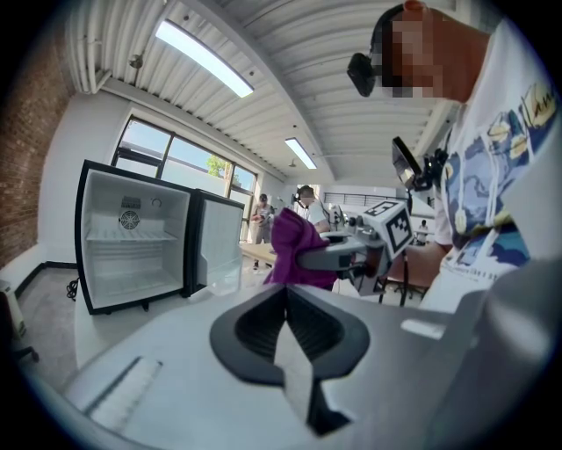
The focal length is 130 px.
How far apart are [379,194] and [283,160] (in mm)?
3113

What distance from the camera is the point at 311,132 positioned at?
1816 millimetres

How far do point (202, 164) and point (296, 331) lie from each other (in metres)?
3.330

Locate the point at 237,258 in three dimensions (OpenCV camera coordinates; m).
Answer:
(-0.246, 0.207, 0.692)

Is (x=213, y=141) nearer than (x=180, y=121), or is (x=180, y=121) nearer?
(x=180, y=121)

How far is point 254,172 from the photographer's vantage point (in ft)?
12.549

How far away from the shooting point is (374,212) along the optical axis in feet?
0.603

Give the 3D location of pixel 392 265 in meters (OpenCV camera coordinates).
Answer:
(0.179, 0.073, 0.174)

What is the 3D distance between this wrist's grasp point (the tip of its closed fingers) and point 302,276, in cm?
7.3

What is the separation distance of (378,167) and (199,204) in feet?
11.780

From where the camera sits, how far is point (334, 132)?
6.298 feet

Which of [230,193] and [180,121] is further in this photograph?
[230,193]

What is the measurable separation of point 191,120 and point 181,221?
2.551 meters

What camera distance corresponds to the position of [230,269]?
2.056ft

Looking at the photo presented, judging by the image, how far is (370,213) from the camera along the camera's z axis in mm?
191

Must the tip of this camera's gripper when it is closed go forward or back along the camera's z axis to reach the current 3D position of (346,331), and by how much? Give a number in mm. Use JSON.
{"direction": "back", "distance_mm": 63}

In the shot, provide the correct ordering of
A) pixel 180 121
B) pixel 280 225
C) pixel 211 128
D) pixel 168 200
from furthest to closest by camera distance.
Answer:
pixel 211 128 → pixel 180 121 → pixel 168 200 → pixel 280 225

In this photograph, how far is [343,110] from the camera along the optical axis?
140.2 cm

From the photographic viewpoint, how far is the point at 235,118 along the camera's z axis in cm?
187.7

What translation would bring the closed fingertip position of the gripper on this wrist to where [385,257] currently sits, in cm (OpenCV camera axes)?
(13.3, -0.3, 4.2)

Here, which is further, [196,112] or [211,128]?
[211,128]

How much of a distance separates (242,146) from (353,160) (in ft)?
8.540

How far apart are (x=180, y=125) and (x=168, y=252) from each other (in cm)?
258.1

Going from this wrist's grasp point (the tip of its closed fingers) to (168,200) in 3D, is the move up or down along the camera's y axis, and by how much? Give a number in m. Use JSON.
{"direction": "up", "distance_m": 0.144}

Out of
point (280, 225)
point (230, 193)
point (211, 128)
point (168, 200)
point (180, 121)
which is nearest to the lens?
point (280, 225)

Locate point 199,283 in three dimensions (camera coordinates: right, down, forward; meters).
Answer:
(-0.333, 0.252, 0.456)

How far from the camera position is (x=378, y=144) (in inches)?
74.70
